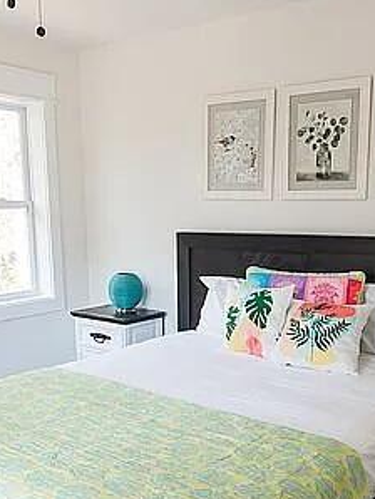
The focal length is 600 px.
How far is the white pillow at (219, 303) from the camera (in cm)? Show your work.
Opposite edges: (232, 277), (209, 338)
Actual size ≈ 36.5 cm
Size in the image = √((232 − 209)² + (338 − 277)²) = 65 px
Distance from the camera = focal length × actual size / size in the image = 600 × 36.5 / 65 = 336.9 cm
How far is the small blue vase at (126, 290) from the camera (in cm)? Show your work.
Opposite edges: (125, 271), (125, 314)
Actual size ≈ 28.4 cm
Size in the image = 314 − 271 = 43 px
Distance from the camera = focal length × actual size / size in the image = 600 × 28.4 / 43 = 396.3 cm
